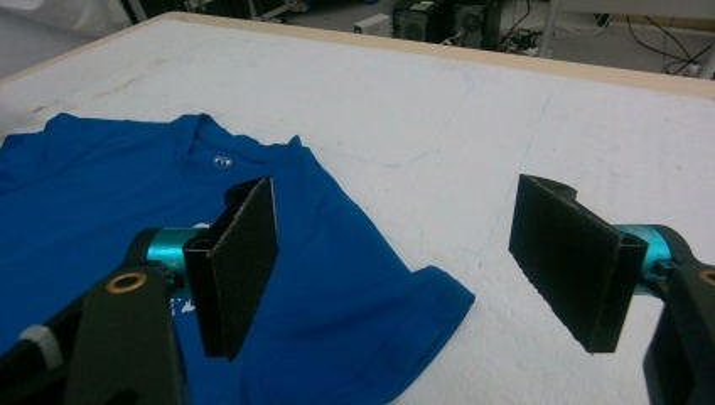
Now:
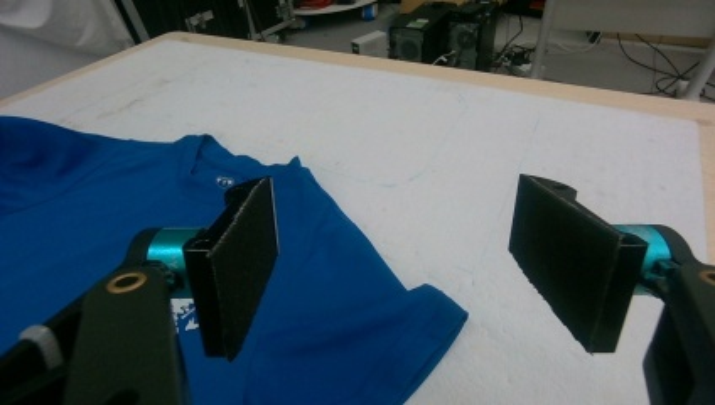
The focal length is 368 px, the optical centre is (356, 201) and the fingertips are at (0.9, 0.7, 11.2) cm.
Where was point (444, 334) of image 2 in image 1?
[450, 317]
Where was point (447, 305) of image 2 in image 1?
[452, 287]
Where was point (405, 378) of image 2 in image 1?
[409, 362]
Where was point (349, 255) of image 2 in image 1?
[352, 236]
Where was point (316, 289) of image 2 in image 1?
[317, 271]
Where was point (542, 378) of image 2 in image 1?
[552, 363]
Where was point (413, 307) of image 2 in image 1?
[418, 291]
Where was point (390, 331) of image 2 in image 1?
[394, 314]
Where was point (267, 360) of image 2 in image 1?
[267, 344]
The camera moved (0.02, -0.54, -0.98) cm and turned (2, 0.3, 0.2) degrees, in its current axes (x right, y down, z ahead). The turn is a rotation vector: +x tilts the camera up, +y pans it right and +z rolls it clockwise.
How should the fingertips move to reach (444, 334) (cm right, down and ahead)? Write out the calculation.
Match in image 1: (450, 317)
Lens distortion: small
Corrected for the turn = (450, 317) rotated by (-2, -0.3, -0.2) degrees = (449, 331)
Parallax in x = 449 - 444 = 5 px, too small to triangulate
Depth ≈ 20.3 cm
Right of the camera = (x - centre x) × depth / focal length = (444 - 356) × 20.3 / 368 = 4.9 cm
Down from the camera = (y - centre y) × depth / focal length = (334 - 201) × 20.3 / 368 = 7.3 cm
From the fingertips = (right, down, depth) - fingertips = (4.9, 7.3, 20.3) - (0.9, 0.7, 11.2) = (4.0, 6.6, 9.1) cm
Between the fingers? no
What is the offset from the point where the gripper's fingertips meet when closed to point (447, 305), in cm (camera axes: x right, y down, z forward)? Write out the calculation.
Match in image 1: (452, 287)
Lens distortion: small
Corrected for the turn = (452, 287) rotated by (-2, -0.3, -0.2) degrees = (451, 300)
Parallax in y = 300 - 305 = -5 px, too small to triangulate
Depth ≈ 20.8 cm
Right of the camera = (x - centre x) × depth / focal length = (447 - 356) × 20.8 / 368 = 5.1 cm
Down from the camera = (y - centre y) × depth / focal length = (305 - 201) × 20.8 / 368 = 5.9 cm
From the fingertips = (right, down, depth) - fingertips = (5.1, 5.9, 20.8) - (0.9, 0.7, 11.2) = (4.2, 5.2, 9.6) cm
Between the fingers? no
